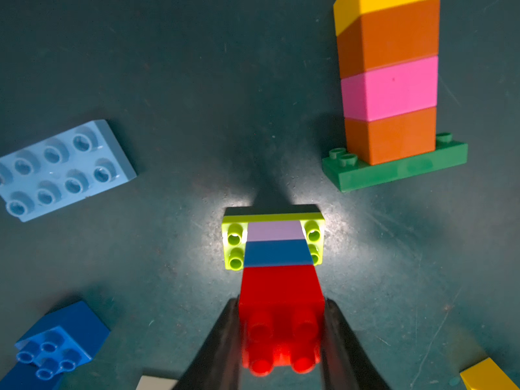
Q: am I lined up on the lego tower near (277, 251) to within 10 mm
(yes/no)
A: no
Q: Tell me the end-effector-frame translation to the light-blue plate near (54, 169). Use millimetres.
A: The gripper should go 102 mm left, 52 mm up and 29 mm forward.
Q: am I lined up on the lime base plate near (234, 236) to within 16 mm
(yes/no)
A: no
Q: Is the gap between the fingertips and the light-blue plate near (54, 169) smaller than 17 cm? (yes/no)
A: yes
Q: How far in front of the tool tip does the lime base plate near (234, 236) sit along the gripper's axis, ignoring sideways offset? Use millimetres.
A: 33 mm forward.
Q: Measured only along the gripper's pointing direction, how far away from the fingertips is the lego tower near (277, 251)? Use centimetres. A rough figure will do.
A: The lego tower near (277, 251) is 1 cm ahead.
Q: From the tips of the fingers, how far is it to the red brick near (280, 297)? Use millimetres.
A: 29 mm in a straight line.
